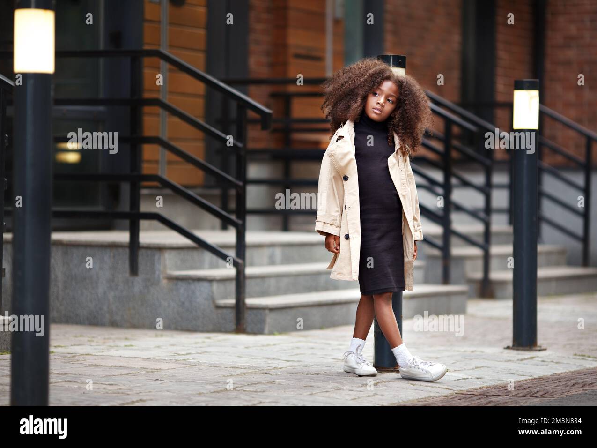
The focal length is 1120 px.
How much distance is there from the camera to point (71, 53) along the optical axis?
27.6 ft

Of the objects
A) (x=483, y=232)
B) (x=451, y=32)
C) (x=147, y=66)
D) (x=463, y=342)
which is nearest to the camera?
(x=463, y=342)

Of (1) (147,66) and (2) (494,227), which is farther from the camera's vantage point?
(2) (494,227)

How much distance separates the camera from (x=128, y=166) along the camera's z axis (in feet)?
31.9

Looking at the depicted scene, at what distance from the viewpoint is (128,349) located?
6916 millimetres

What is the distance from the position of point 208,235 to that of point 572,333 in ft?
10.2

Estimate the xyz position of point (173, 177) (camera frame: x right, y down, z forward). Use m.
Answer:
(-1.14, -0.43, 10.20)

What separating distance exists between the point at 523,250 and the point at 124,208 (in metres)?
3.86

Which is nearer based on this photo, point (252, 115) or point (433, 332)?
point (433, 332)

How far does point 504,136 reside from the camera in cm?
944

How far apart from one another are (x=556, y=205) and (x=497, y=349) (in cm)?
693

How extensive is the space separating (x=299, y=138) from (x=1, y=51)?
158 inches

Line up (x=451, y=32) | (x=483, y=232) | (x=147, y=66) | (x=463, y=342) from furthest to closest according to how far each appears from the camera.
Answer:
1. (x=451, y=32)
2. (x=483, y=232)
3. (x=147, y=66)
4. (x=463, y=342)

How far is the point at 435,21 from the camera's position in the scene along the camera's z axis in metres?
13.9

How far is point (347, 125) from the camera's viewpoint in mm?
5953

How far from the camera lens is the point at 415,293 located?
890cm

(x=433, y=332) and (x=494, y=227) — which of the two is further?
(x=494, y=227)

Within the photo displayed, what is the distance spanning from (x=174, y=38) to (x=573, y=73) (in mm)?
6664

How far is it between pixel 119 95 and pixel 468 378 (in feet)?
15.7

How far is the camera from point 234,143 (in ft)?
26.2

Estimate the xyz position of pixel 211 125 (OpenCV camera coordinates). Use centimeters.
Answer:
(-83, -94, 1068)

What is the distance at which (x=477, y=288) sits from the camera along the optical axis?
10.6m

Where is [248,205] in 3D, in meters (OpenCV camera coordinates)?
(-0.49, -0.17, 10.84)
